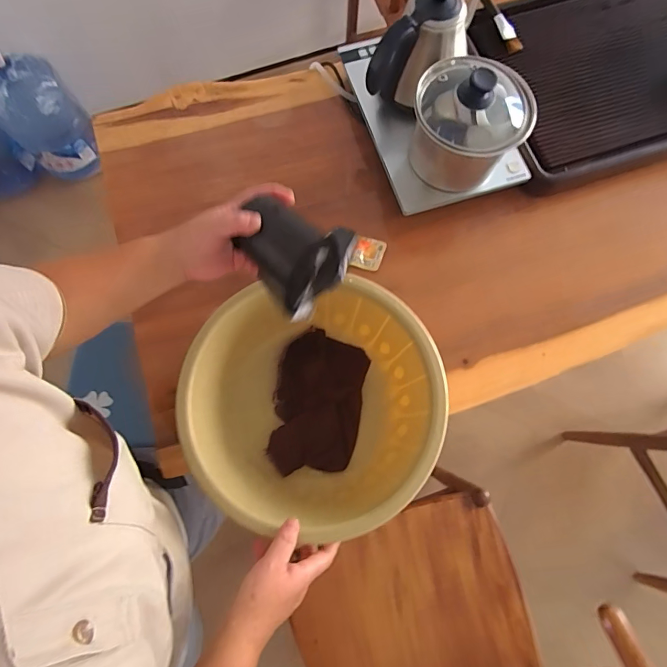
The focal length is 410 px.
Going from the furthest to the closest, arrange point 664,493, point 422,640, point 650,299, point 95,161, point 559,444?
1. point 95,161
2. point 559,444
3. point 664,493
4. point 422,640
5. point 650,299

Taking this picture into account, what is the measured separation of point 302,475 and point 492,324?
388 millimetres

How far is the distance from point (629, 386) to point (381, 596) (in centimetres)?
105.2

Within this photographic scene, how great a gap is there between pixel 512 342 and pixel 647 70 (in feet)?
2.038

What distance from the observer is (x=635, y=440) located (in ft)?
3.550

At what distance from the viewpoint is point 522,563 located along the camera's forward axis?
132.0 centimetres

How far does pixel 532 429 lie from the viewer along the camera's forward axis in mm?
1442

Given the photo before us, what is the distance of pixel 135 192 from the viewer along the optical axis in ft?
2.518

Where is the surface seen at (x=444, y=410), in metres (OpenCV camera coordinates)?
(0.135, 0.093, 0.508)

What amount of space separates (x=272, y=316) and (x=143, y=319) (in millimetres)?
229

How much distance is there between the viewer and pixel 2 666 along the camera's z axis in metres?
0.166

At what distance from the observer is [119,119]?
76.9 cm

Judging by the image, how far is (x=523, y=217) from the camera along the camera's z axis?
730 millimetres

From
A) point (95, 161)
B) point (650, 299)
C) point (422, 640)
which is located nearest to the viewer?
point (650, 299)

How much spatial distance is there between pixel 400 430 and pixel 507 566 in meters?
0.500

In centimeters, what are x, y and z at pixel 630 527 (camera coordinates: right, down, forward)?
(92.8, 60.5, 133.1)

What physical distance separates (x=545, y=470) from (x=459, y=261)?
103.5cm

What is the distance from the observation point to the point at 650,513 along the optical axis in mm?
1326

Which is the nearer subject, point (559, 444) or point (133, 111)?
point (133, 111)

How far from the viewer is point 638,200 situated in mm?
752

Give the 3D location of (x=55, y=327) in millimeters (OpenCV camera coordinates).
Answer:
(-239, -6, 342)

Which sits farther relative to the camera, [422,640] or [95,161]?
[95,161]

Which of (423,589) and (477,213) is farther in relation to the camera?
(423,589)
